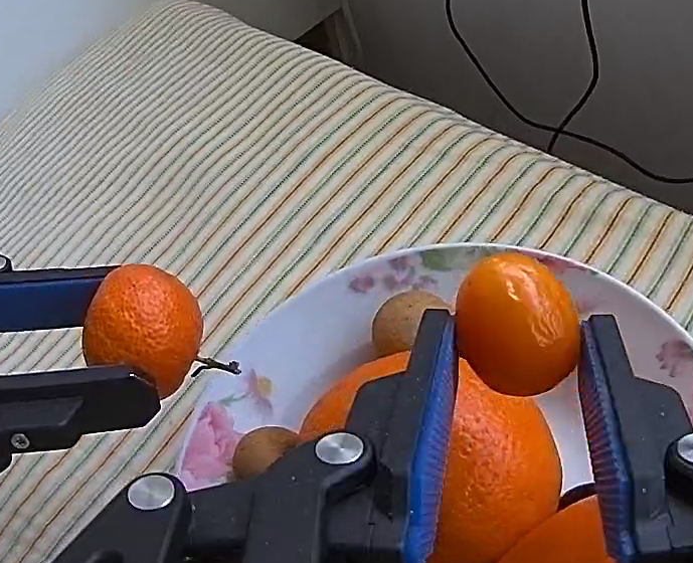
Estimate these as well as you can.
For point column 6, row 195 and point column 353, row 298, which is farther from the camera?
Point column 6, row 195.
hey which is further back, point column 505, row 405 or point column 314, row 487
Point column 505, row 405.
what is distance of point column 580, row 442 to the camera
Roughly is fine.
189 millimeters.
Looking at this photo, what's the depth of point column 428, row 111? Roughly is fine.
306 millimeters.
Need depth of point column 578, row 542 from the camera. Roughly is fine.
114 millimeters.
